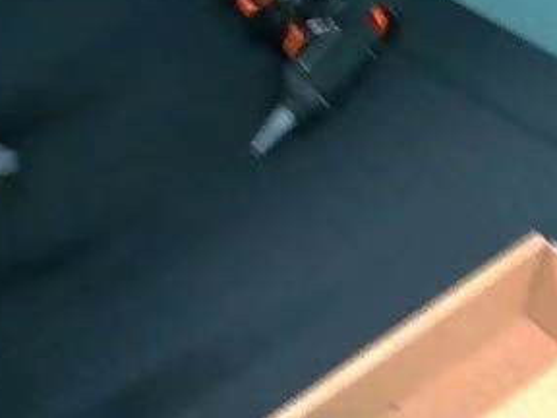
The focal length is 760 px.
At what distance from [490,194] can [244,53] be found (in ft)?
0.488

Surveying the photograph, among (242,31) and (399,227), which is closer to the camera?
(399,227)

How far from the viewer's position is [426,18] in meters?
0.421

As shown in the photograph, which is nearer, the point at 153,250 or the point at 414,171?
the point at 153,250

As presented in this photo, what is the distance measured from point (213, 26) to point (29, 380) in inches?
8.84

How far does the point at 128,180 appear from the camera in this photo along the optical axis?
35.1cm

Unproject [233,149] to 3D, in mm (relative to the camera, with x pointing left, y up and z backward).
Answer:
(22, 27, -362)

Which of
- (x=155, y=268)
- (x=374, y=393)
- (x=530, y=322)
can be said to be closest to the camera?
(x=374, y=393)

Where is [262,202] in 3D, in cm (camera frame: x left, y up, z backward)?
(0.8, 0.2, -34.0)

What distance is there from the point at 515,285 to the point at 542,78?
14.8 centimetres

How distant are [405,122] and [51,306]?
0.184m

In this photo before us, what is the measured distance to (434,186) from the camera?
0.343 metres

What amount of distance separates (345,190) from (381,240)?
0.032 metres

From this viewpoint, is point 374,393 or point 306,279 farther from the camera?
point 306,279

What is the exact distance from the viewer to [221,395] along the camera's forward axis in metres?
0.278

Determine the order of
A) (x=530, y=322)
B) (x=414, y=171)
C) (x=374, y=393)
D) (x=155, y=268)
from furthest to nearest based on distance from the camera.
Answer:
(x=414, y=171)
(x=155, y=268)
(x=530, y=322)
(x=374, y=393)

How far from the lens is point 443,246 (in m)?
0.322

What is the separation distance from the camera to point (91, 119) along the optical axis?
37.8 cm

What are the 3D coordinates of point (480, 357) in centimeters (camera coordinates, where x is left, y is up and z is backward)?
(-7.4, -5.5, -28.3)

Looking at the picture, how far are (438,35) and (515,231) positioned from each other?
0.131m

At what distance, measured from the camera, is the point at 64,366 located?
28.5 centimetres

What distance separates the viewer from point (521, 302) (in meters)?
0.287

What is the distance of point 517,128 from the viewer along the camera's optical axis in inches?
14.34
